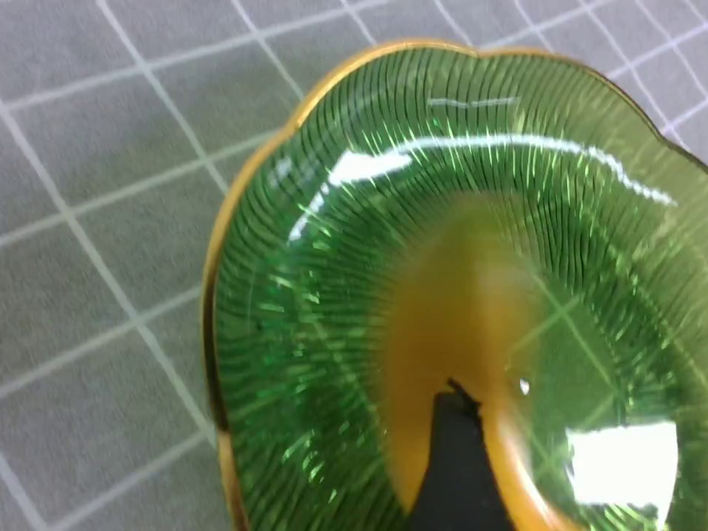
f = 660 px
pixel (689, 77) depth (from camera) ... 398 mm.
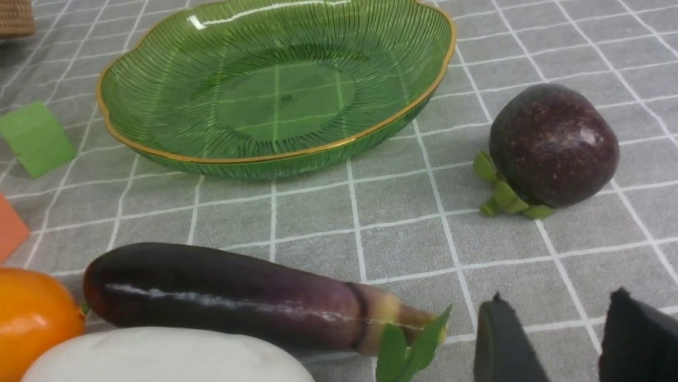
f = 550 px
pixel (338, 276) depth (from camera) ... 283 mm.
